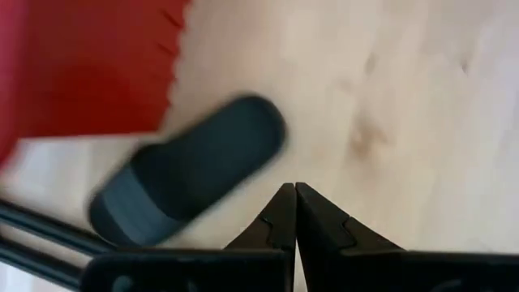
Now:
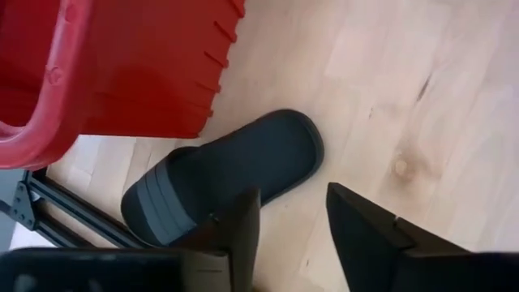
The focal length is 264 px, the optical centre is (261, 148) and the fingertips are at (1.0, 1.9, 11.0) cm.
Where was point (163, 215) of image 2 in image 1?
[134, 216]
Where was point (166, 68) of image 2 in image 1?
[116, 61]
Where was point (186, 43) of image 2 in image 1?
[134, 33]
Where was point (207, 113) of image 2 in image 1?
[164, 104]
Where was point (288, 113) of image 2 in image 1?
[250, 100]
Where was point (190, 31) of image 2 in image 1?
[137, 20]
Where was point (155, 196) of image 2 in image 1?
[124, 199]
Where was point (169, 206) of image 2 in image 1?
[140, 206]
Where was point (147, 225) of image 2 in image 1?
[119, 228]
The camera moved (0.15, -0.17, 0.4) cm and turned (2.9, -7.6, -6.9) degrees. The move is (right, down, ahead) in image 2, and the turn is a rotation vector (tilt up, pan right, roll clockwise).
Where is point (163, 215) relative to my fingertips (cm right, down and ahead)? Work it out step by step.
Same point in image 1: (134, 216)
Lens distortion: small
Corrected for the turn = (134, 216) rotated by (-2.9, 7.6, 6.9) degrees = (166, 213)
Parallax in x = 166 − 163 = 3 px, too small to triangulate
Depth ≈ 29.3 cm
Right of the camera = (x − centre x) × depth ÷ focal length = (163 − 261) × 29.3 ÷ 264 = -10.9 cm
Down from the camera = (y − centre y) × depth ÷ focal length = (215 − 148) × 29.3 ÷ 264 = 7.4 cm
Offset = (right, down, depth) − fingertips = (-10.9, 7.4, 29.3) − (1.0, 1.9, 11.0) = (-11.9, 5.5, 18.3) cm
Between the fingers? no
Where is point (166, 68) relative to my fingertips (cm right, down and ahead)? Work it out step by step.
Same point in image 1: (116, 61)
Lens distortion: small
Corrected for the turn = (116, 61) rotated by (-2.9, 7.6, 6.9) degrees = (170, 67)
Parallax in x = 170 − 166 = 4 px, too small to triangulate
Depth ≈ 21.6 cm
Right of the camera = (x − centre x) × depth ÷ focal length = (166 − 261) × 21.6 ÷ 264 = -7.8 cm
Down from the camera = (y − centre y) × depth ÷ focal length = (68 − 148) × 21.6 ÷ 264 = -6.5 cm
Offset = (right, down, depth) − fingertips = (-7.8, -6.5, 21.6) − (1.0, 1.9, 11.0) = (-8.8, -8.4, 10.6) cm
Between the fingers? no
